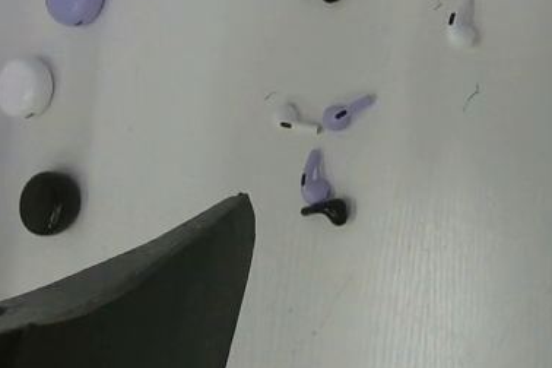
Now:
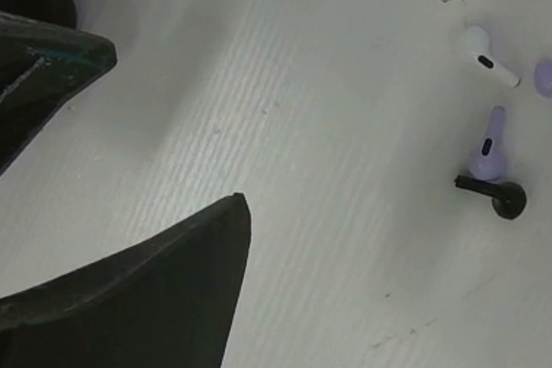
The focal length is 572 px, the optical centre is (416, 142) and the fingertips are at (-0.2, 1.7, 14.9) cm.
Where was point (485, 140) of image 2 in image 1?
[302, 175]
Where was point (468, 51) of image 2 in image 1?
[276, 123]
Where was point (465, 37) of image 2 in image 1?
[273, 115]
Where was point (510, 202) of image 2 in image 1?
[335, 211]
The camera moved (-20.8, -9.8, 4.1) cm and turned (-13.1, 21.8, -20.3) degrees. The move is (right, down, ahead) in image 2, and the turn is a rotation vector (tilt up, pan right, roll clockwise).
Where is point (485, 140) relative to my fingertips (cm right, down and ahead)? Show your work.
Match in image 1: (302, 175)
Lens distortion: small
Without the rotation = (302, 175) rotated by (13.1, -21.8, 20.3) degrees = (62, -56)
Shift in x = 62 - 485 = -423 px
Pixels from centre = 62 - 416 = -354 px
Depth = (focal length * move right - pixels from centre * move ahead) / shift = (572 * (-20.8) - (-354) * 4.1) / (-423) = (-11897.6 - (-1451.4)) / (-423) = -10446.2 / (-423) = 24.7 cm
Right of the camera = (x - centre x) * depth / focal length = (485 - 416) * 24.7 / 572 = 3.0 cm
Down from the camera = (y - centre y) * depth / focal length = (140 - 142) * 24.7 / 572 = -0.1 cm
From the fingertips = (right, down, depth) - fingertips = (3.0, -0.1, 24.7) - (-0.2, 1.7, 14.9) = (3.2, -1.8, 9.8) cm
If I closed now, would that point be between the fingertips? no
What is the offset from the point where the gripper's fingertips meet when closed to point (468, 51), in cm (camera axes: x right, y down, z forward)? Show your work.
Match in image 1: (276, 123)
Lens distortion: small
Without the rotation = (276, 123) rotated by (13.1, -21.8, 20.3) degrees = (44, -132)
Shift in x = 44 - 468 = -424 px
Pixels from centre = 44 - 416 = -372 px
Depth = (focal length * move right - pixels from centre * move ahead) / shift = (572 * (-20.8) - (-372) * 4.1) / (-424) = (-11897.6 - (-1525.2)) / (-424) = -10372.4 / (-424) = 24.5 cm
Right of the camera = (x - centre x) * depth / focal length = (468 - 416) * 24.5 / 572 = 2.2 cm
Down from the camera = (y - centre y) * depth / focal length = (51 - 142) * 24.5 / 572 = -3.9 cm
From the fingertips = (right, down, depth) - fingertips = (2.2, -3.9, 24.5) - (-0.2, 1.7, 14.9) = (2.4, -5.6, 9.6) cm
If I closed now, would that point be between the fingertips? no
